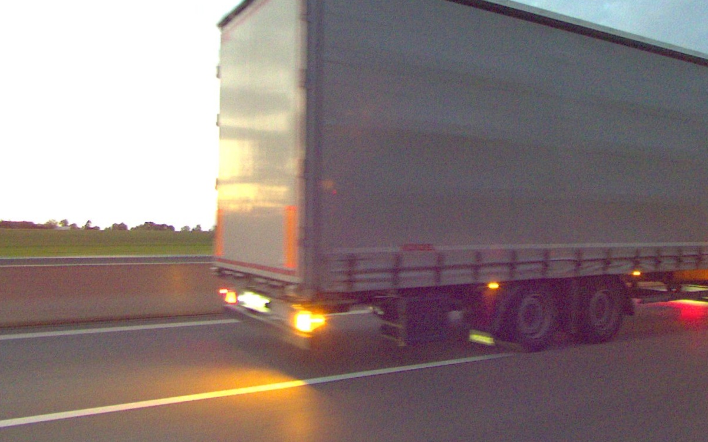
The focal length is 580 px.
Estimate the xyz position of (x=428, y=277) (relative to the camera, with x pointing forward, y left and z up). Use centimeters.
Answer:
(604, -78, -57)

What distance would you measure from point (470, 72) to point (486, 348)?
3.15 metres

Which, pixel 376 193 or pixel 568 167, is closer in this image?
pixel 376 193

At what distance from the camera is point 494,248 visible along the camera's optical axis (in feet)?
21.5

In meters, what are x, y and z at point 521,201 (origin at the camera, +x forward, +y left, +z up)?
(6.84, -1.95, 0.21)

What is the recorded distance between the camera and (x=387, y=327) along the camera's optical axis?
5.95 meters

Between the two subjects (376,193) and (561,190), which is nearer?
(376,193)

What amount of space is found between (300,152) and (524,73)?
3126 millimetres

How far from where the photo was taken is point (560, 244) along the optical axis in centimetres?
717

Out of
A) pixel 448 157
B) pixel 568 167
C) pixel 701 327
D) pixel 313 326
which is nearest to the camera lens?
pixel 313 326

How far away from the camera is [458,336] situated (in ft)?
20.9

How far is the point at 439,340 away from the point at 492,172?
1903 mm

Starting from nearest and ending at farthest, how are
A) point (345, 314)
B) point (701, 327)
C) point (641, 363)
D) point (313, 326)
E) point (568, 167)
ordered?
point (313, 326) < point (345, 314) < point (641, 363) < point (568, 167) < point (701, 327)

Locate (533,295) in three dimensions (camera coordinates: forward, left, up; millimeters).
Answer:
(6978, -2127, -853)

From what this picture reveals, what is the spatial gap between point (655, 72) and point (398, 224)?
478 cm

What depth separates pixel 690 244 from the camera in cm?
867

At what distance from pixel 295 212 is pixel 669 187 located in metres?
5.95

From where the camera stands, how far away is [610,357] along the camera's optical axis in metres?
6.89

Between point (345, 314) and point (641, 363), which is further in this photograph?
point (641, 363)

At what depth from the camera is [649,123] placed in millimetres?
8122

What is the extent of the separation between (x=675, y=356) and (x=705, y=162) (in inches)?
133

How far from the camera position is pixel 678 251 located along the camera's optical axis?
27.9 feet

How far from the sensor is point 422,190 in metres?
6.04
